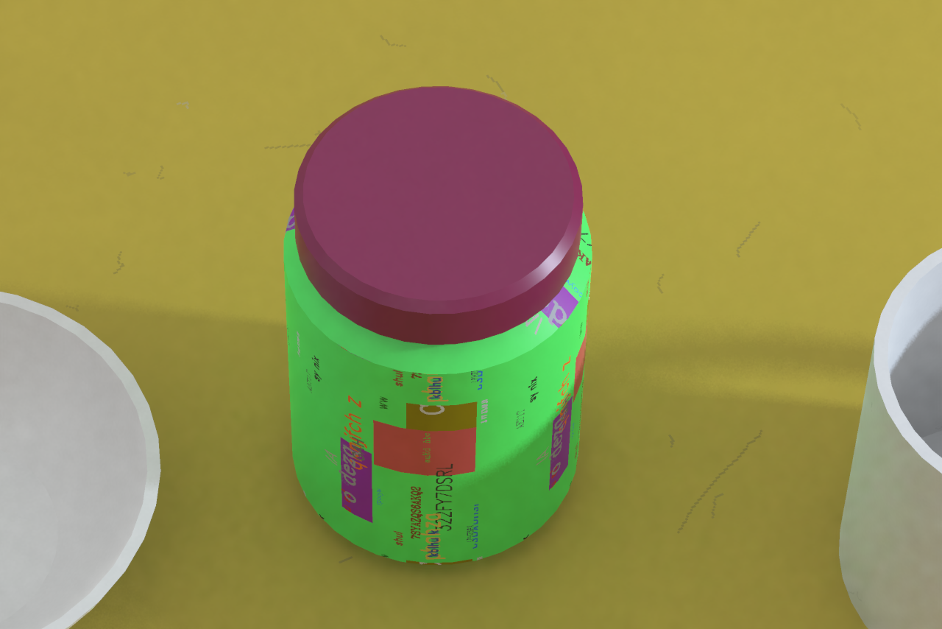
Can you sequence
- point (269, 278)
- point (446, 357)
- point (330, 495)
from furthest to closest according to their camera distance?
1. point (269, 278)
2. point (330, 495)
3. point (446, 357)

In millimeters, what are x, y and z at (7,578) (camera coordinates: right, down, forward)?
(-106, 60, 821)

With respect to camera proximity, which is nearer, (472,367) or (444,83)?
(472,367)

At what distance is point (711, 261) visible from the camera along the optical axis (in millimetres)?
883

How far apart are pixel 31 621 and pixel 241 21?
191 millimetres

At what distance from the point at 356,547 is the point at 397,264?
102 millimetres

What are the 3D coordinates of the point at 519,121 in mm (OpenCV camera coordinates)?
(10, -42, 777)

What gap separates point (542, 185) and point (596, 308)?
11.2cm

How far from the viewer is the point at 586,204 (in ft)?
2.93

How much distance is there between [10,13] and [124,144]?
5.4 centimetres

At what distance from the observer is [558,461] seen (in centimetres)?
81.5

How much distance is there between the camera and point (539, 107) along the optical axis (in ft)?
2.99

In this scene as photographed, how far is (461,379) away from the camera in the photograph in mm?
764

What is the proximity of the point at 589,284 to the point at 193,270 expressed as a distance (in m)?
0.14

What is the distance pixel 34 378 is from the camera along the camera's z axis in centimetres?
83.9

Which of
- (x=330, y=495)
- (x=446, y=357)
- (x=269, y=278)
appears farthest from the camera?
(x=269, y=278)

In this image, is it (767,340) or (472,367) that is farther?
(767,340)

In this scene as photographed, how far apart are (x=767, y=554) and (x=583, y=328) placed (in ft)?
0.27

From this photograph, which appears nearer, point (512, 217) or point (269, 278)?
point (512, 217)

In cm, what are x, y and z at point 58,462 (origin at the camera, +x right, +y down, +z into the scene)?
(-9.6, 3.5, 83.6)

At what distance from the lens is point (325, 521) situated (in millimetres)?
829

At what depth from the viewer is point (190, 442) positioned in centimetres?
84.9

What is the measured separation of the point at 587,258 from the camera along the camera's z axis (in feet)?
2.56
